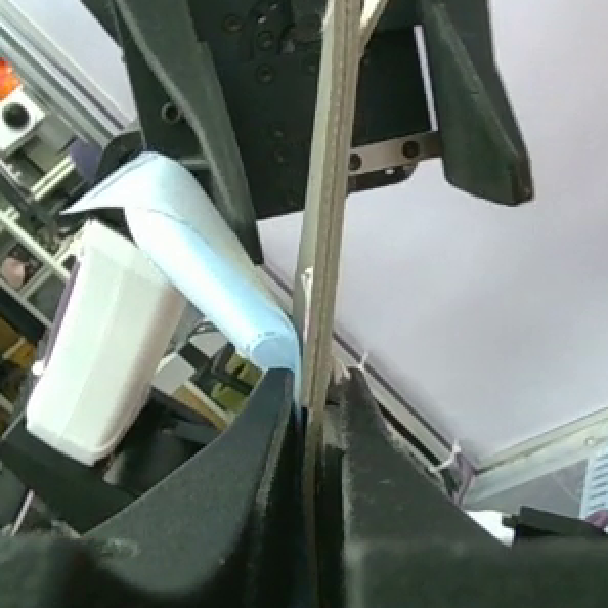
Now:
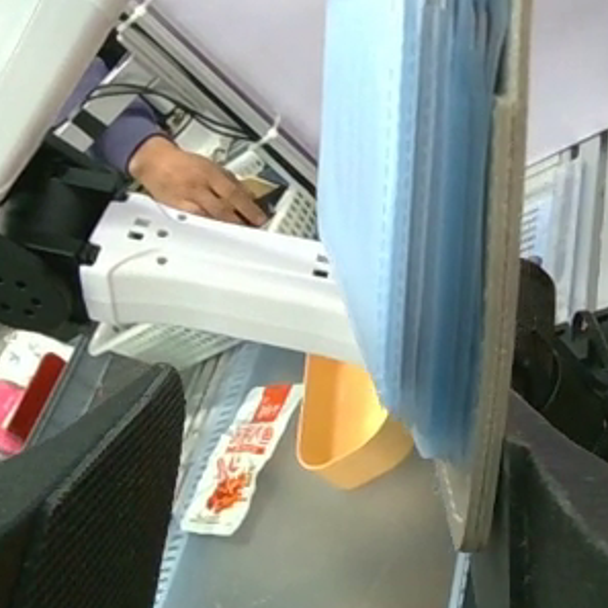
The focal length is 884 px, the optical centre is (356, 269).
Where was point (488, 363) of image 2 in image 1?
moved
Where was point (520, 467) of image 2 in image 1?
on the gripper
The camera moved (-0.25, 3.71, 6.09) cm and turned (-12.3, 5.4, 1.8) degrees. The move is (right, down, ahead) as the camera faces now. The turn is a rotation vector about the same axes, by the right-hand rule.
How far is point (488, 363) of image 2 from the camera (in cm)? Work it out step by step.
Match in image 1: it moved, so can't triangulate
Depth ≈ 10.6 cm
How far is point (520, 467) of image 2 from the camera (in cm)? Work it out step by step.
Match in image 1: it moves with the camera, so can't triangulate
Depth ≈ 9.9 cm
